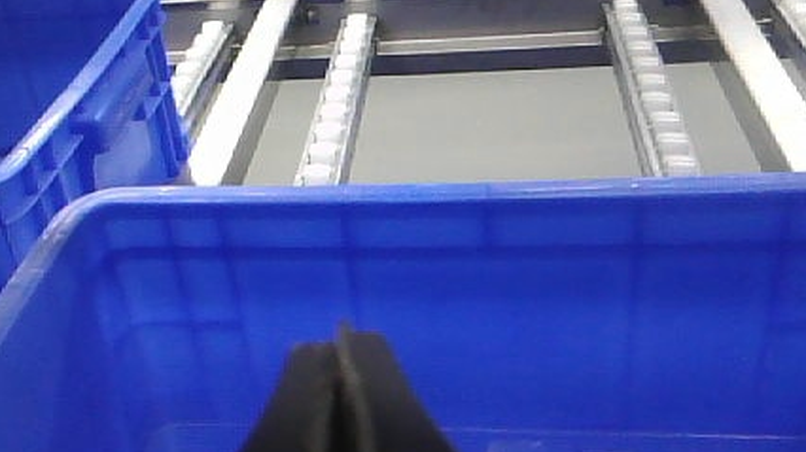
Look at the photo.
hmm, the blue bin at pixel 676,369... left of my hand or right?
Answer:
right
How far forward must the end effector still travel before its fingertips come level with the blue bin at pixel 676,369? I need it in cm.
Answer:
30.4
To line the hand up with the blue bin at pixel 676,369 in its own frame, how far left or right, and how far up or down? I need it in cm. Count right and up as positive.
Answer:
17.8, -19.7
